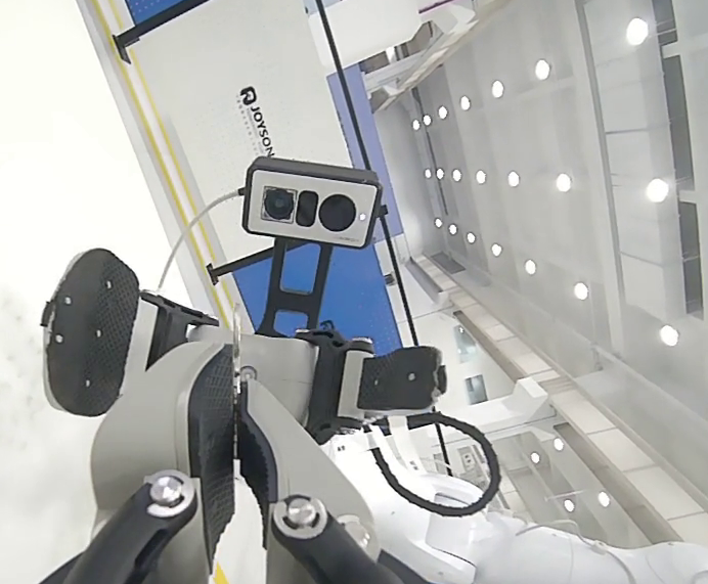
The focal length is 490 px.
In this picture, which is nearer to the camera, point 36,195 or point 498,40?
point 36,195

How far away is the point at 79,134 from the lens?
1.625 feet

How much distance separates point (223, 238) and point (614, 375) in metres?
4.731

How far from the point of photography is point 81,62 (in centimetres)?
56.3

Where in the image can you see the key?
(237, 330)

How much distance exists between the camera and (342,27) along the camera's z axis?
5.794 m

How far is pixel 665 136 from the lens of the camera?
478.4 centimetres

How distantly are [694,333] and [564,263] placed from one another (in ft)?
5.279

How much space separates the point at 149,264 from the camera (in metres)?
0.581

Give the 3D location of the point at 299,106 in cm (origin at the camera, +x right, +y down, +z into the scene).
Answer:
(-31.9, -103.4, 298.5)

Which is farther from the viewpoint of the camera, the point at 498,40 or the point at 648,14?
the point at 498,40

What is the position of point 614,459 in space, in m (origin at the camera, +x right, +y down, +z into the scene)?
(2.748, 1.778, 5.533)

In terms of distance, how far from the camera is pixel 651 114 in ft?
15.914

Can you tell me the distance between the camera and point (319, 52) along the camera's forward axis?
299.8 centimetres

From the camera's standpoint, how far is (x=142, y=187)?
64.4 cm

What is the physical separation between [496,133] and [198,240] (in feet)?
15.667

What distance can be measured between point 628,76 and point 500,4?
181.9 centimetres

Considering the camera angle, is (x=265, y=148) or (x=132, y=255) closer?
(x=132, y=255)
